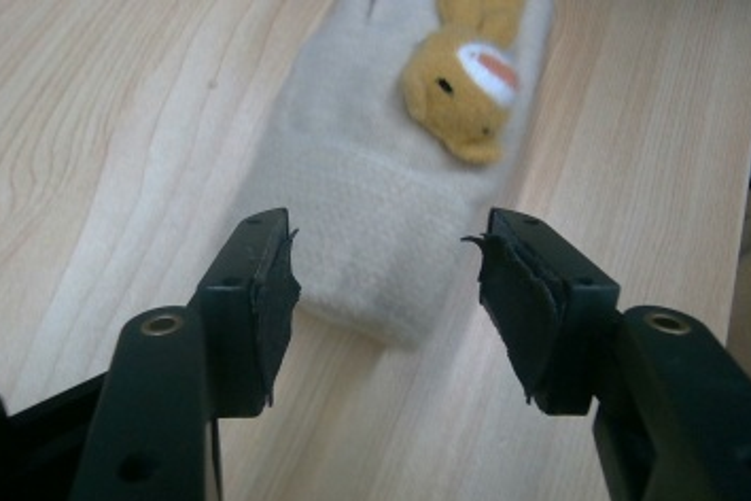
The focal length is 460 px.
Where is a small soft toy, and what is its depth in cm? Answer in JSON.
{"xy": [459, 79], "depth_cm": 14.1}
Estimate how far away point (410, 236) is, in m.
0.160
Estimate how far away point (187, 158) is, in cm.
18.4
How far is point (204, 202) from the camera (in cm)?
17.9
